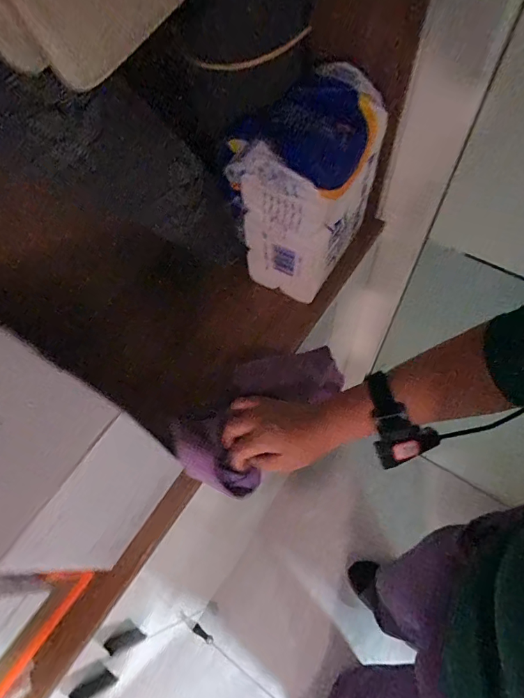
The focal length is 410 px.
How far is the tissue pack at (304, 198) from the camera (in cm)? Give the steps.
Endpoints: (334, 62), (271, 289)
Real size ≈ 30.6 cm
Size in pixels = √((334 − 271)² + (289 − 62)²) = 236 px
Distance = focal length × real size ÷ size in pixels = 410 × 30.6 ÷ 236 = 53.2 cm
